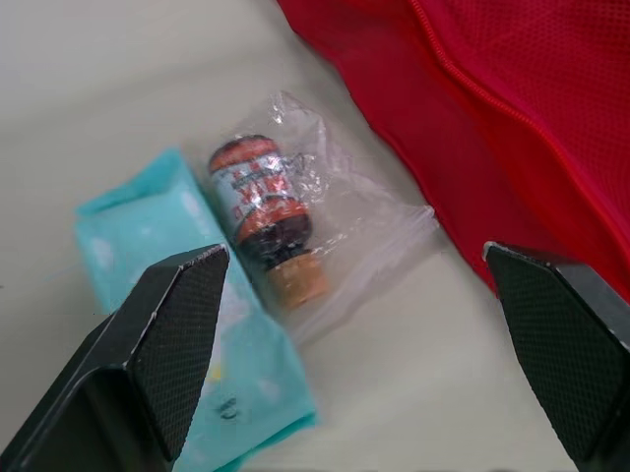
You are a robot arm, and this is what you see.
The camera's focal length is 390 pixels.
Seen from the camera, the teal tissue packet seen at (x=248, y=369) lies at a depth of 116 millimeters.
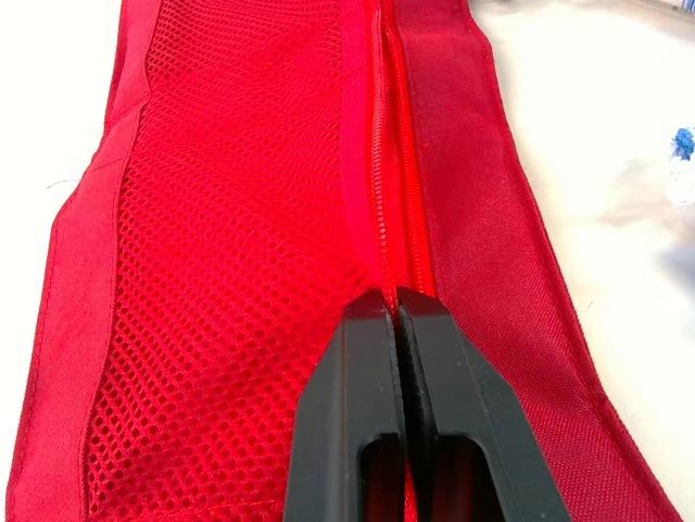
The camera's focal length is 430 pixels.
Seen from the camera, the zipper seen at (x=381, y=174) lies at a depth of 114 millimeters.
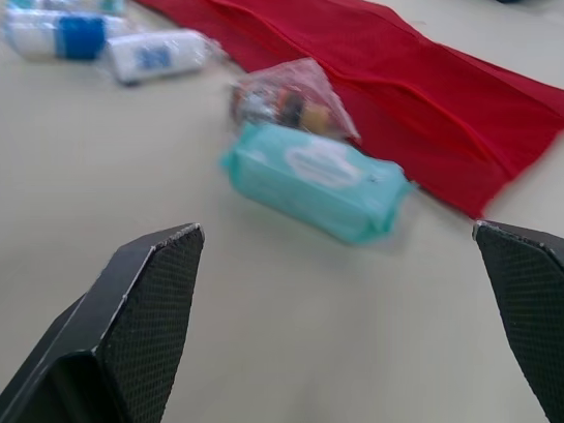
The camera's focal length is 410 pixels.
Seen from the camera, the wipes pack seen at (x=316, y=179) lies at a depth of 201 millimeters.
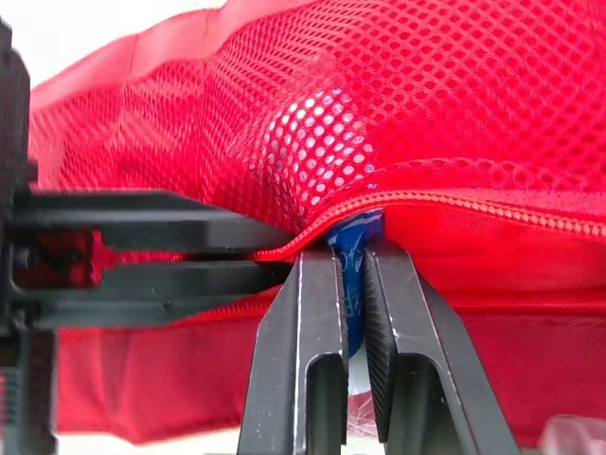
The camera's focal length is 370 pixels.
Seen from the camera, the blue-and-white packet seen at (x=357, y=228) lies at a depth of 86 millimeters.
